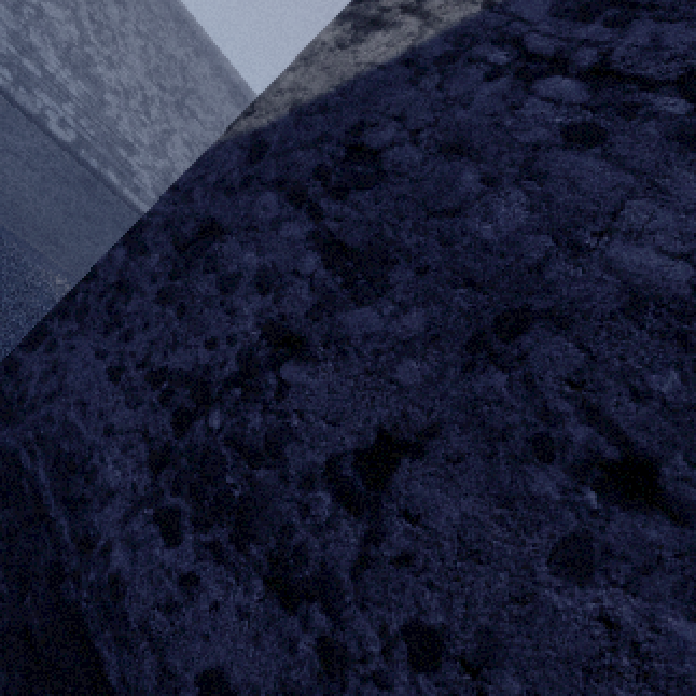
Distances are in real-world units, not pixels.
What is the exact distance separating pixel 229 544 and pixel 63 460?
4.88ft

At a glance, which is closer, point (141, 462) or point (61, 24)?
point (141, 462)

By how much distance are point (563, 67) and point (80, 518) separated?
3.08 metres

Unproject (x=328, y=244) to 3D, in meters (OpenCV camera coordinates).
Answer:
(-0.06, -0.47, 3.59)

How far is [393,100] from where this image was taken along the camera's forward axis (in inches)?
158

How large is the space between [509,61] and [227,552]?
8.76 ft

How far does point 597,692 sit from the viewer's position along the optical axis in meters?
1.64

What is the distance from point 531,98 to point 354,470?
1.93 metres

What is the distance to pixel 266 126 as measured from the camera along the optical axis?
4756 millimetres

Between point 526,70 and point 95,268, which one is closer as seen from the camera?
point 526,70

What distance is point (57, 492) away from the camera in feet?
12.3

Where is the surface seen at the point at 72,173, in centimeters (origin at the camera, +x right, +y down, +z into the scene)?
(-769, -477, 2332)

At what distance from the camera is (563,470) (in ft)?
6.78

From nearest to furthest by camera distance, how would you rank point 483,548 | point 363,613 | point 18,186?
point 483,548
point 363,613
point 18,186

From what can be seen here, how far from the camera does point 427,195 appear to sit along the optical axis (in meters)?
3.34

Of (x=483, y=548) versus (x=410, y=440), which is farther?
(x=410, y=440)

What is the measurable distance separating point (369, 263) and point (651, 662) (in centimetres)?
218

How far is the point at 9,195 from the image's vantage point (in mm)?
22887

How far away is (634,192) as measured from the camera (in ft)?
8.43

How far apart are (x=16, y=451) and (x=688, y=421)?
12.1ft

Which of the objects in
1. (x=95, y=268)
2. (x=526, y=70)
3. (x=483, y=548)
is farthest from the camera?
(x=95, y=268)

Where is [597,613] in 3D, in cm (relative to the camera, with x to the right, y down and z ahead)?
(70, 74, 175)

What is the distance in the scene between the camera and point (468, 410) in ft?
8.00
